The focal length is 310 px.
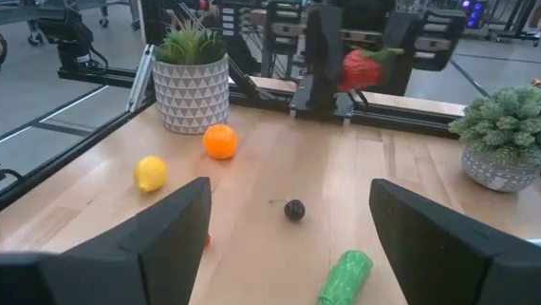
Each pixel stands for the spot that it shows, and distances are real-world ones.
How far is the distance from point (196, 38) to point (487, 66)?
173.77 inches

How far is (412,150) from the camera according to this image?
547 millimetres

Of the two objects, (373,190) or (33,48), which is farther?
(33,48)

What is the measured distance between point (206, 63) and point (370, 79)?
333mm

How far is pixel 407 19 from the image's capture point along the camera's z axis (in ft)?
0.91

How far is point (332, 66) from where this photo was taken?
258mm

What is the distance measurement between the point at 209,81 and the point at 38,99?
109.12 inches

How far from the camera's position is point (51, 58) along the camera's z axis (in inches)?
134.16

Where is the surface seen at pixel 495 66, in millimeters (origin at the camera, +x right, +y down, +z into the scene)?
(2734, -1038, 3791)

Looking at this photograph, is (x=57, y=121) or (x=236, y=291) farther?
(x=57, y=121)

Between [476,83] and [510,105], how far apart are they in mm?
3480

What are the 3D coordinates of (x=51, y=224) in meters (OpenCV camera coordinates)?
(-0.255, 0.084, 0.349)

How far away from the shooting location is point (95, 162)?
0.46 metres

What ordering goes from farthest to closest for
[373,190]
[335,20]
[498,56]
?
[498,56], [335,20], [373,190]

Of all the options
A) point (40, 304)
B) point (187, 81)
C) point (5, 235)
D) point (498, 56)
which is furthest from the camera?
point (498, 56)

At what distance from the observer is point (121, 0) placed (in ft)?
15.80

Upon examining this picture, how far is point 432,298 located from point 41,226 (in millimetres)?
410

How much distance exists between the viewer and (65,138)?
6.807 feet

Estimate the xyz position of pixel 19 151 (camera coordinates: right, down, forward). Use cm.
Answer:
(-161.7, -0.6, 191.0)

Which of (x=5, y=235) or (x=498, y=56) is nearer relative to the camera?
(x=5, y=235)

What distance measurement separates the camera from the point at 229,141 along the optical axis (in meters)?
0.47

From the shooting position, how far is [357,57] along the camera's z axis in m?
0.25

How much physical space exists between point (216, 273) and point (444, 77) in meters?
3.96
